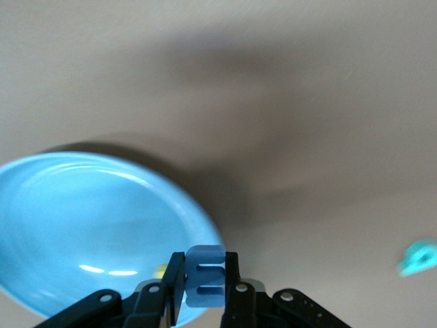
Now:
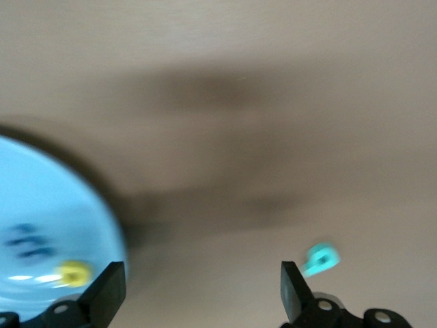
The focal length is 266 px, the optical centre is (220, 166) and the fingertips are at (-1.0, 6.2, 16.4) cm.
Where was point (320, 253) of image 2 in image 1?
[422, 250]
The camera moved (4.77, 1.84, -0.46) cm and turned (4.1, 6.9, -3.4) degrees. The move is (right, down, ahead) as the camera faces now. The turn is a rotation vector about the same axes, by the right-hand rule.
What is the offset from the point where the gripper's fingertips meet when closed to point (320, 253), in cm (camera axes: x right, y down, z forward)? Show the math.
Match in image 1: (422, 250)
Lens distortion: small
Corrected for the turn = (422, 250) rotated by (-4.1, -6.9, 3.4) degrees = (374, 274)
Disparity in x = 374 - 320 = 54 px
Pixels from centre = 374 - 220 = 154 px
Depth = (focal length × move right - pixels from centre × move ahead) / disparity = (266 × 4.77 - 154 × (-0.46)) / 54 = (1268.82 - (-70.84)) / 54 = 1339.66 / 54 = 24.8 cm
Right of the camera = (x - centre x) × depth / focal length = (320 - 220) × 24.8 / 266 = 9.3 cm
Down from the camera = (y - centre y) × depth / focal length = (253 - 166) × 24.8 / 266 = 8.1 cm
Offset = (right, down, depth) - fingertips = (9.3, 8.1, 24.8) - (-1.0, 6.2, 16.4) = (10.3, 1.9, 8.4) cm
Is that point where the fingertips would close? no
